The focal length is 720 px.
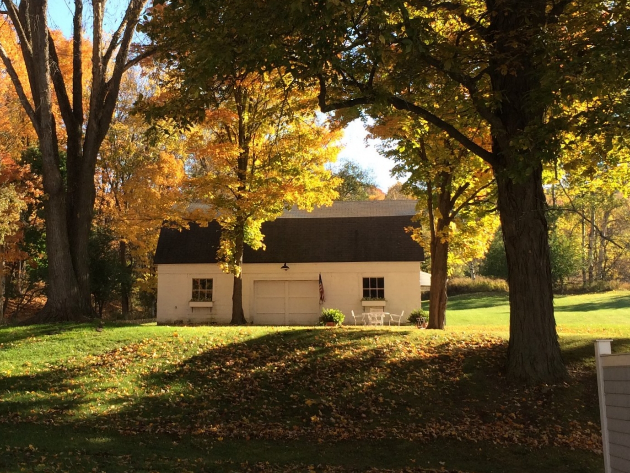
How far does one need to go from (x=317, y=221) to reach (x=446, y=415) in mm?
19501

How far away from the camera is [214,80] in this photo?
1244 centimetres

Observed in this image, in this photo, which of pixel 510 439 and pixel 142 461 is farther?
pixel 510 439

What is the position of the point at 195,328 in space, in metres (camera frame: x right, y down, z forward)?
(-3.08, 2.34, 18.42)

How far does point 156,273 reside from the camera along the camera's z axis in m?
34.7

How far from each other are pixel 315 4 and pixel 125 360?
8099mm

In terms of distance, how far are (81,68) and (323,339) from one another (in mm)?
9422

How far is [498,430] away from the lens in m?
11.7

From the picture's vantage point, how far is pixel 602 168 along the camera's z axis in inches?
663

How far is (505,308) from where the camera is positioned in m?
40.1

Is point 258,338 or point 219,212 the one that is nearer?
point 258,338

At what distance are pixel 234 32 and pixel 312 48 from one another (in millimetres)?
1254

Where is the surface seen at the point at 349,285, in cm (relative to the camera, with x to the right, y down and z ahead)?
(138, 195, 2957)

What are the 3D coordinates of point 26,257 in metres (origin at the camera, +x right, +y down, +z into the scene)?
(-13.65, 0.98, 33.29)

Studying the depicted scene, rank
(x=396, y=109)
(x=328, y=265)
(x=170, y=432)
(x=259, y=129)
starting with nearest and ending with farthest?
1. (x=170, y=432)
2. (x=396, y=109)
3. (x=259, y=129)
4. (x=328, y=265)

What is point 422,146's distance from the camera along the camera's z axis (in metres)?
18.4

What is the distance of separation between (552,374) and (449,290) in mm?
38294

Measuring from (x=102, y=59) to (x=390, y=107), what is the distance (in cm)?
879

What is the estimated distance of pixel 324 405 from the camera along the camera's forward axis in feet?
41.0

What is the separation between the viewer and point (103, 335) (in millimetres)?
15736

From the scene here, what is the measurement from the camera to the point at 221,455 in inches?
394

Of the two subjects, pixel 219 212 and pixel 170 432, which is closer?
pixel 170 432

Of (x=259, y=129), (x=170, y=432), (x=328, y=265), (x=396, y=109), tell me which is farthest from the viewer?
(x=328, y=265)
